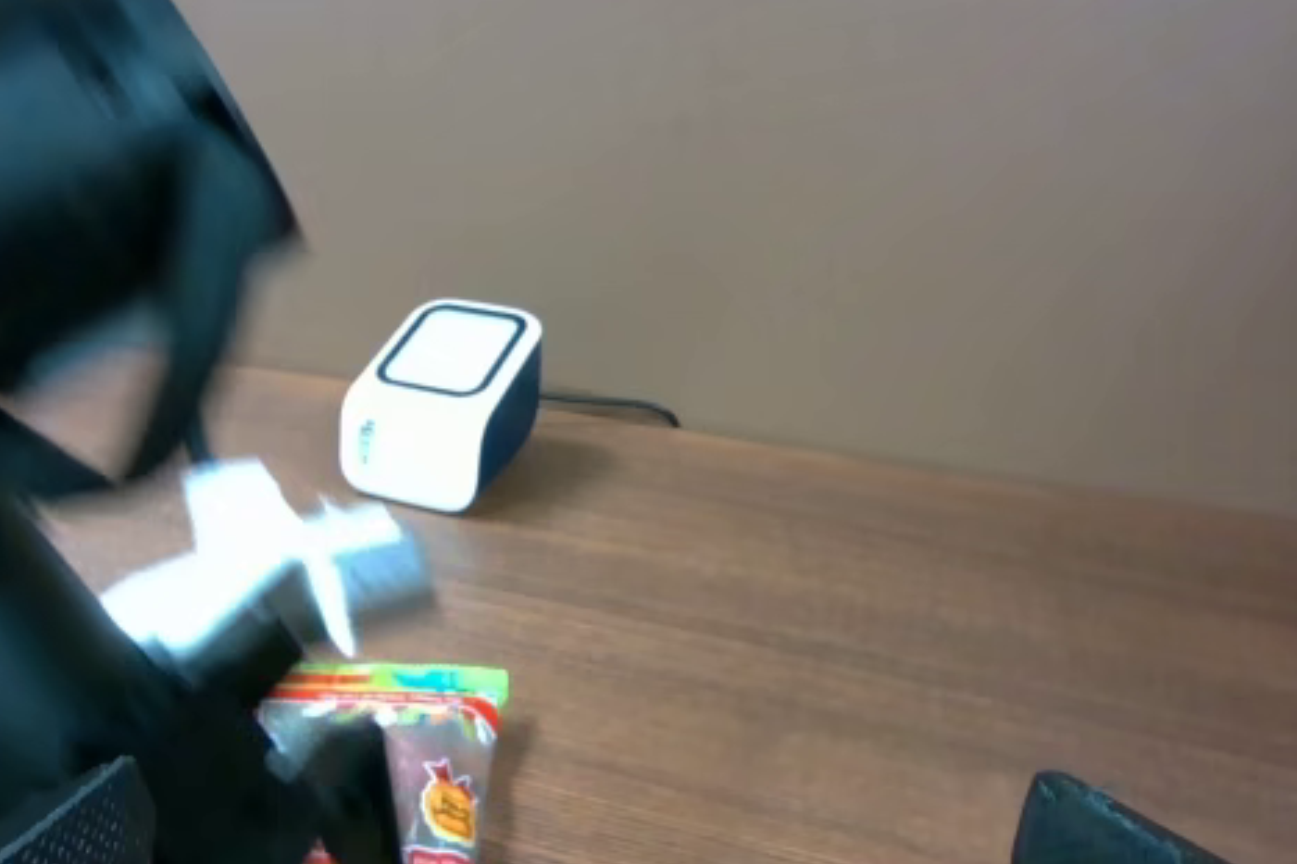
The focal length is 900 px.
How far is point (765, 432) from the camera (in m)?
0.622
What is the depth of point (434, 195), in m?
0.608
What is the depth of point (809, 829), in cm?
32.2
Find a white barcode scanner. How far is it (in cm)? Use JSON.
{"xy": [440, 401], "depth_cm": 50.1}
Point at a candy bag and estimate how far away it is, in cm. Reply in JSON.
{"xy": [434, 704], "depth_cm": 32.4}
